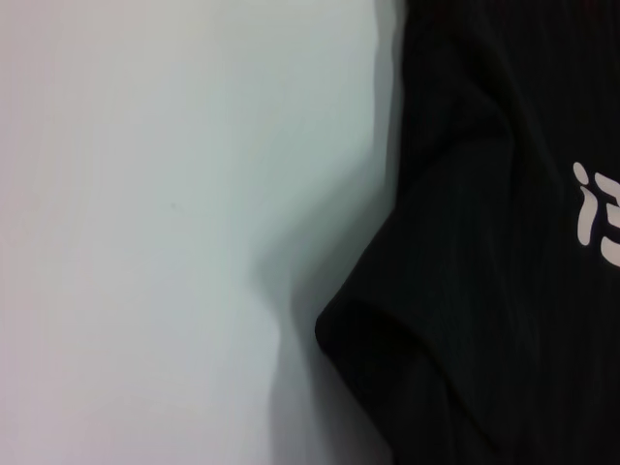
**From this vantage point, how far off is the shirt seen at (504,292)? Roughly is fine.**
25 cm

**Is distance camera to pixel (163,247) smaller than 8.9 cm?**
No

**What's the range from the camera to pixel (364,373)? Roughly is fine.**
19 cm

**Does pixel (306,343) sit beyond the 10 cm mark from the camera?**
Yes

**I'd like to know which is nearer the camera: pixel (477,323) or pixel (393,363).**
Pixel (393,363)

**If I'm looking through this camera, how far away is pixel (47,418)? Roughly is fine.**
14 cm

